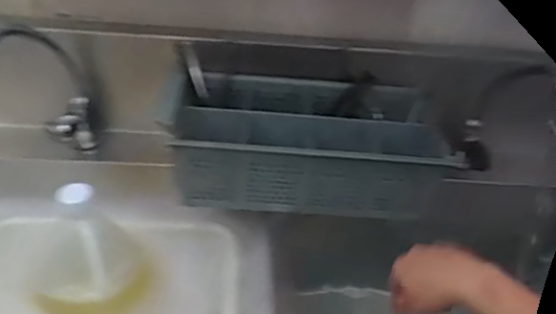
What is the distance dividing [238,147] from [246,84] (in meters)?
0.178

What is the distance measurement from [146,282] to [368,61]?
45.0 centimetres

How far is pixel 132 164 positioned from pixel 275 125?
246mm

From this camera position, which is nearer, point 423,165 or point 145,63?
point 423,165

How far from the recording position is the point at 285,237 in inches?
33.31

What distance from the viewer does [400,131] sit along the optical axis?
82.6 centimetres

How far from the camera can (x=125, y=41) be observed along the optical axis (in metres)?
0.854

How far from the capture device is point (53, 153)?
88.1 centimetres

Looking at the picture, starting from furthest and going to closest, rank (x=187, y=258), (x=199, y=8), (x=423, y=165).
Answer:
(x=199, y=8)
(x=187, y=258)
(x=423, y=165)

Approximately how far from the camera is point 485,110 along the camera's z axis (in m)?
0.889

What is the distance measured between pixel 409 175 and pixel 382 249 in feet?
0.495

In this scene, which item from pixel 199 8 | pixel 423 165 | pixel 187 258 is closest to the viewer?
pixel 423 165

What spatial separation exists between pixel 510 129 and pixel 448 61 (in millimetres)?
142

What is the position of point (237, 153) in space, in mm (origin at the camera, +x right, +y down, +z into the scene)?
(-53, -4, 750)

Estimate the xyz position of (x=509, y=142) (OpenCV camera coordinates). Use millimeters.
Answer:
(362, -23, 901)

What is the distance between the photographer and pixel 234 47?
33.89 inches

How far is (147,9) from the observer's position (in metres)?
1.065

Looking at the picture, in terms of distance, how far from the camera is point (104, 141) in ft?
3.006

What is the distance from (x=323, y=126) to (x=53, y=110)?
464mm

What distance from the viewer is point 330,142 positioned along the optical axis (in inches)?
32.55

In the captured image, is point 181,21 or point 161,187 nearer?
point 161,187

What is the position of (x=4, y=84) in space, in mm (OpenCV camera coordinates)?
(-429, -113, 905)

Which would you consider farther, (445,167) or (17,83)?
(17,83)
